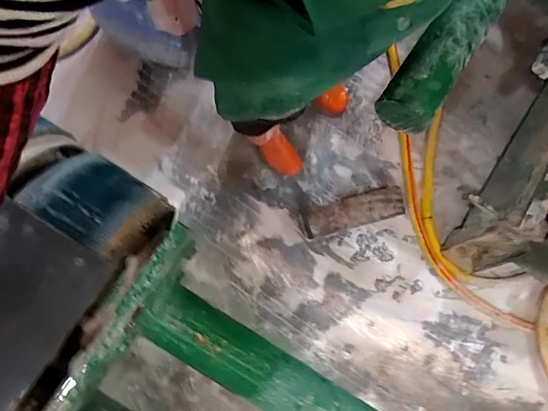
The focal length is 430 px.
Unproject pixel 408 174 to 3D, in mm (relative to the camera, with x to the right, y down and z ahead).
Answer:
(410, -95, 1317)

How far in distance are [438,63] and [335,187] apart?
0.692m

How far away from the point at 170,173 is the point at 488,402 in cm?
117.9

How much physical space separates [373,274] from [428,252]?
6.99 inches

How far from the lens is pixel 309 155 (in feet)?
4.362

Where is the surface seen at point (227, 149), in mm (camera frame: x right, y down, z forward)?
(-140, -169, 1309)

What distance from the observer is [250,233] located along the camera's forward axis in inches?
50.51

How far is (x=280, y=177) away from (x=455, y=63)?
704 mm

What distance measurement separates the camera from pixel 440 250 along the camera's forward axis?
1.298 metres

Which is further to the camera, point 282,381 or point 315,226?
point 315,226

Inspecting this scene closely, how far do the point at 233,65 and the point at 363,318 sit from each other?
96.2 cm

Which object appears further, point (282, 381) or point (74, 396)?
point (282, 381)

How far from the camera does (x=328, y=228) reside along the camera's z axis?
3.954ft

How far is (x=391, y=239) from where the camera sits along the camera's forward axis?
4.334ft

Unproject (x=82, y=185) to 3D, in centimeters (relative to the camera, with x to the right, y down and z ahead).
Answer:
(-23.6, -2.5, 53.5)

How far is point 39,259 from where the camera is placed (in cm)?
48.0

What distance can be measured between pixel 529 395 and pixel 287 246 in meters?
0.858

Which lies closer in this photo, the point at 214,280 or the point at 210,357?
the point at 210,357

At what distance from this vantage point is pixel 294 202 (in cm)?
130.2

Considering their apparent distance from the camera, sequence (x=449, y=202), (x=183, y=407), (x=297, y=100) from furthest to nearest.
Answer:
1. (x=449, y=202)
2. (x=183, y=407)
3. (x=297, y=100)

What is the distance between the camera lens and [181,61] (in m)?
1.201

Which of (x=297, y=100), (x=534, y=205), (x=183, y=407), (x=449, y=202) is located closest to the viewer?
(x=297, y=100)

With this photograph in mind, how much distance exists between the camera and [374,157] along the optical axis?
52.30 inches
